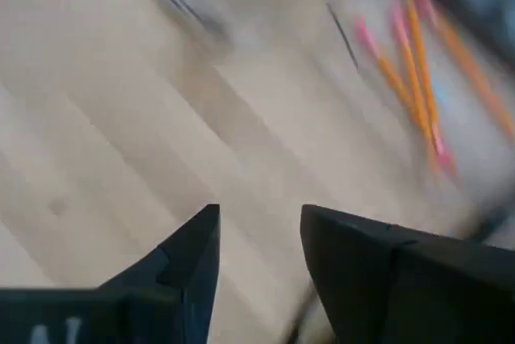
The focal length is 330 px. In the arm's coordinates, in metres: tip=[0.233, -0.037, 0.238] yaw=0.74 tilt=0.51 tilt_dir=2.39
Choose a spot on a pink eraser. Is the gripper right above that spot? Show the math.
Pink eraser: pixel (365, 39)
Where the gripper would land: (253, 212)
Offset right in the picture ≈ 0.128 m
Offset up in the picture ≈ 0.195 m
Picture right, in the arm's axes = (cos(yaw), sin(yaw)) = (cos(0.74), sin(0.74)) = (0.738, 0.674)
Picture up, in the arm's axes = (-sin(yaw), cos(yaw)) = (-0.674, 0.738)
Move = offset right × picture right + offset up × picture up = 0.128 × (0.738, 0.674) + 0.195 × (-0.674, 0.738) = (-0.037, 0.230) m
Target = tip + move = (0.233, -0.037) + (-0.037, 0.230) = (0.196, 0.193) m
Length of the move = √((-0.037)² + 0.230²) = 0.233 m
Lined up (within 0.02 m)? 0.233 ≥ 0.02, so no
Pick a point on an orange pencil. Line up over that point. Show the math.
Orange pencil: pixel (457, 51)
Where the gripper would land: (253, 212)
Offset right in the picture ≈ 0.229 m
Offset up in the picture ≈ 0.178 m
Picture right, in the arm's axes = (cos(yaw), sin(yaw)) = (cos(0.74), sin(0.74)) = (0.738, 0.674)
Picture up, in the arm's axes = (-sin(yaw), cos(yaw)) = (-0.674, 0.738)
Move = offset right × picture right + offset up × picture up = 0.229 × (0.738, 0.674) + 0.178 × (-0.674, 0.738) = (0.049, 0.286) m
Target = tip + move = (0.233, -0.037) + (0.049, 0.286) = (0.282, 0.249) m
Length of the move = √(0.049² + 0.286²) = 0.290 m
Lined up before moving (within 0.02 m)? 0.290 ≥ 0.02, so no
